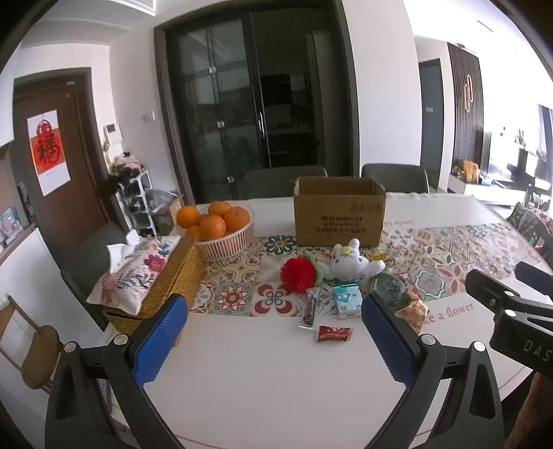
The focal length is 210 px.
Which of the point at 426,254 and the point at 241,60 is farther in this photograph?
the point at 241,60

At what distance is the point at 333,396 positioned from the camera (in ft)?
0.807

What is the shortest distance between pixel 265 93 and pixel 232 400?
6.761 feet

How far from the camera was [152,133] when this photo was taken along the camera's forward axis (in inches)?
59.79

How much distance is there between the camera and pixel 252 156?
1715mm

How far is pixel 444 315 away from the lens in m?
0.314

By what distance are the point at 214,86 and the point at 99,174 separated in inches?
50.10

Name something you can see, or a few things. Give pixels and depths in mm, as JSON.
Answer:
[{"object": "white plush toy", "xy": [353, 264], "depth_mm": 418}, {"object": "red fluffy strawberry toy", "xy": [298, 275], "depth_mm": 421}, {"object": "small tissue pack", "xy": [346, 299], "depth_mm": 378}, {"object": "wicker tissue box", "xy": [152, 276], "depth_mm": 354}, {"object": "green soft pouch", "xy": [389, 285], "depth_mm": 384}, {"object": "red packet", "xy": [334, 333], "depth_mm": 330}]

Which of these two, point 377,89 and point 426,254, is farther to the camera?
point 377,89

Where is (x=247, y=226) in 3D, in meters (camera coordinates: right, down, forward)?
(-0.070, -0.022, 0.569)

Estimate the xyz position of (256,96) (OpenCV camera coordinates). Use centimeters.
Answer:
(-14.0, -109.4, 142.6)

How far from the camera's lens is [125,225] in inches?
67.56

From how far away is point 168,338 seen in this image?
0.086m

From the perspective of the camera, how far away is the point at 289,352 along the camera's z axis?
32.9cm

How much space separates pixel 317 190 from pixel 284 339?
0.442 meters

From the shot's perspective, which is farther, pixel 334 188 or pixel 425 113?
pixel 425 113

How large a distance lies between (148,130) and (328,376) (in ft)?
6.836

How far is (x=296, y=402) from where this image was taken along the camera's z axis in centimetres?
24.7
